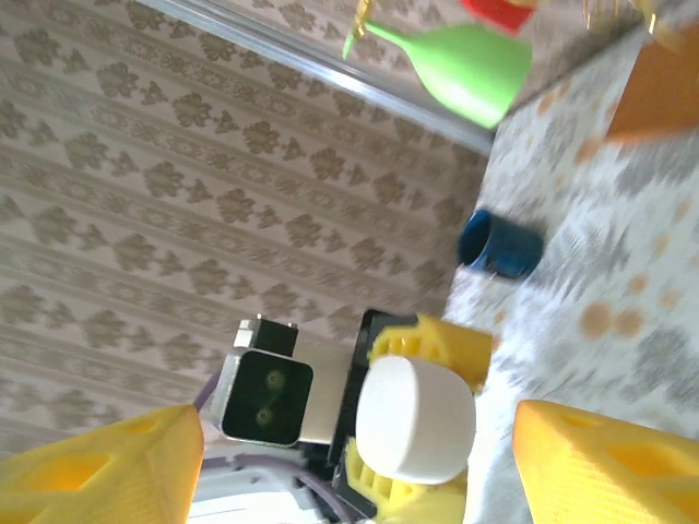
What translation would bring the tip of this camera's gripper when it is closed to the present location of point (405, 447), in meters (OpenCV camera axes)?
(0.015, 0.021, 0.036)

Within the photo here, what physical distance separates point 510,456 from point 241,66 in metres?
0.793

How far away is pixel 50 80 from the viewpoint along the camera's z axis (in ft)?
2.418

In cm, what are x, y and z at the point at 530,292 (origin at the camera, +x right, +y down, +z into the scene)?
(23.8, 4.1, 57.0)

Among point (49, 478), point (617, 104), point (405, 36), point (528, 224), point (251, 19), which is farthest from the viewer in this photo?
point (251, 19)

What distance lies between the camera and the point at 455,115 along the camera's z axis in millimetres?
877

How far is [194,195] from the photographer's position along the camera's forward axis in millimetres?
783

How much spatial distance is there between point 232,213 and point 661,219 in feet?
2.148

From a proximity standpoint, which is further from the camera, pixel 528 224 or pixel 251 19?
pixel 251 19

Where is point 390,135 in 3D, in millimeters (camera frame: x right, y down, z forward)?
(78, -259, 878)

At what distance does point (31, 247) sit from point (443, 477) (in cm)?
82.1

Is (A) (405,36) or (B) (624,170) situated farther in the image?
(B) (624,170)

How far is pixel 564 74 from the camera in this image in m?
0.680

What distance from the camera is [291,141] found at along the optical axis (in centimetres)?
83.1

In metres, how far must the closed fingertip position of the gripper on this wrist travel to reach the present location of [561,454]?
0.040

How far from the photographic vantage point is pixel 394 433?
136mm

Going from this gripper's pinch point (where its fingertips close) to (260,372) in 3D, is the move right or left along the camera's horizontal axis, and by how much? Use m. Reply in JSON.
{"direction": "left", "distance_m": 0.046}

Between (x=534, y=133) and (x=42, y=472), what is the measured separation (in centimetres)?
76.2

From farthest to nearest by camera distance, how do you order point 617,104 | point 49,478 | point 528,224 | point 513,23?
point 528,224, point 617,104, point 513,23, point 49,478

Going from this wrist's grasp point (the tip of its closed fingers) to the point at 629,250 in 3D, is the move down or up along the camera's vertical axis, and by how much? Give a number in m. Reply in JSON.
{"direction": "up", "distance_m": 0.047}

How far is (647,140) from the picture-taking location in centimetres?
45.6

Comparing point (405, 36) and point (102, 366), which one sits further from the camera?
point (102, 366)

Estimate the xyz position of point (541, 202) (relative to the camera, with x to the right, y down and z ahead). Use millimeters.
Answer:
(273, -86, 614)

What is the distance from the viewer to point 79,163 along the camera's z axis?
740mm

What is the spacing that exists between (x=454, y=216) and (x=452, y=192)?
0.168 feet

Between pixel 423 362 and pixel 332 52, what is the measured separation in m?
0.809

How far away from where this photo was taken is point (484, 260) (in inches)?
21.64
